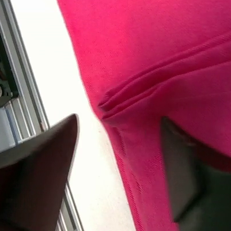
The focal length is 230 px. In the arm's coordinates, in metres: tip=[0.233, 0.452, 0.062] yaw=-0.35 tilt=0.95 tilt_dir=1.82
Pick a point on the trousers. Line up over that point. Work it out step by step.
Trousers: pixel (203, 29)
Where the gripper would land: (142, 113)
Gap right in the picture ~ 0.042 m
Gap up in the picture ~ 0.059 m
Picture right, in the arm's axes = (cos(yaw), sin(yaw)) = (cos(-0.35), sin(-0.35)) = (0.939, -0.343)
Picture up, in the arm's axes = (-sin(yaw), cos(yaw)) = (0.343, 0.939)
Move = gap right * picture right + gap up * picture up = 0.042 * (0.939, -0.343) + 0.059 * (0.343, 0.939) = (0.060, 0.041) m
New position = tip + move = (0.233, 0.452) + (0.060, 0.041) = (0.293, 0.493) m
Length of the move = sqrt(0.060**2 + 0.041**2) = 0.073 m
Lined up before the move (within 0.02 m)? 0.073 >= 0.02, so no
